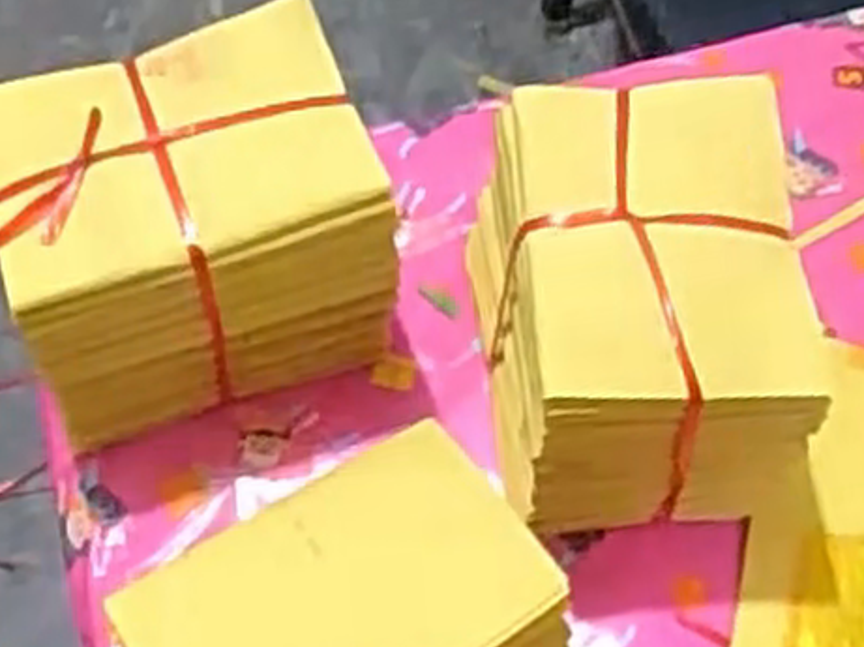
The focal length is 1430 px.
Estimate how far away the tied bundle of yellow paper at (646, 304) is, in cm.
64.8
